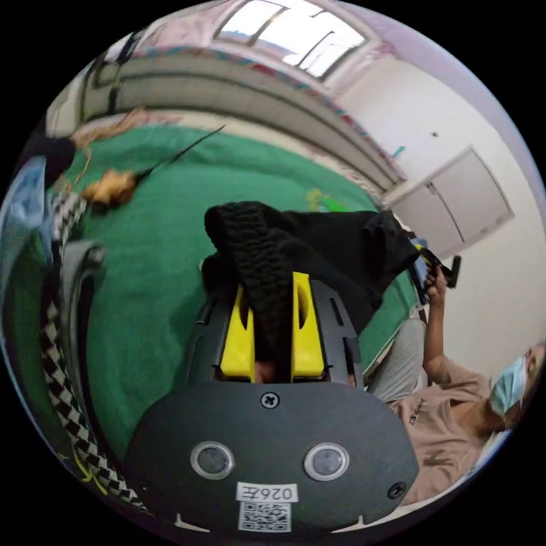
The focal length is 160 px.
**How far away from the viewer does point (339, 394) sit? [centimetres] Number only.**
4.6

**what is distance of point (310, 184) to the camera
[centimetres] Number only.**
47.1

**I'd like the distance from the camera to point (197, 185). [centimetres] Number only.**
26.2

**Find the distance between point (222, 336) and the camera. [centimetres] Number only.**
7.4

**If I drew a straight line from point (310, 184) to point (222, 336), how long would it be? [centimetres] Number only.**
53.9

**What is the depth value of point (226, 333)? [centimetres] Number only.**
7.7

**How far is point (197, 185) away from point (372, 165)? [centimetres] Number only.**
203.9

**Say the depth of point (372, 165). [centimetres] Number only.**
139.0

